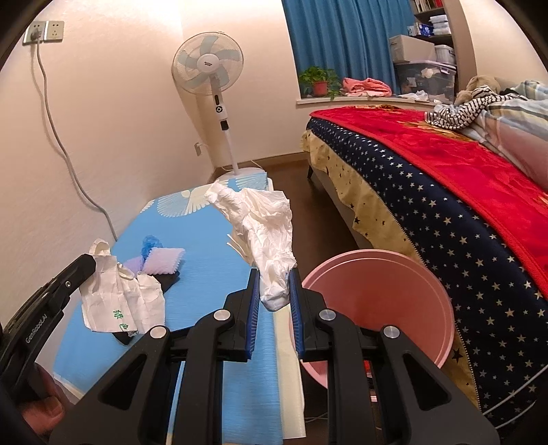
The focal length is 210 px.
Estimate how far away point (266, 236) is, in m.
0.135
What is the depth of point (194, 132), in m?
1.254
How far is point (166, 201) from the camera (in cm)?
64.9
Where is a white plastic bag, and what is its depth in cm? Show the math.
Pixel: (259, 215)
Endpoints: (236, 251), (291, 223)
Span in the image = √((291 - 236)² + (251 - 223)²) = 62 px
Actual span ≈ 4.2 cm
Depth = focal length × actual span / span in the image = 210 × 4.2 / 62 = 14.2 cm
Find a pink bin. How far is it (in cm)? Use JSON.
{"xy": [377, 288], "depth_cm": 35.0}
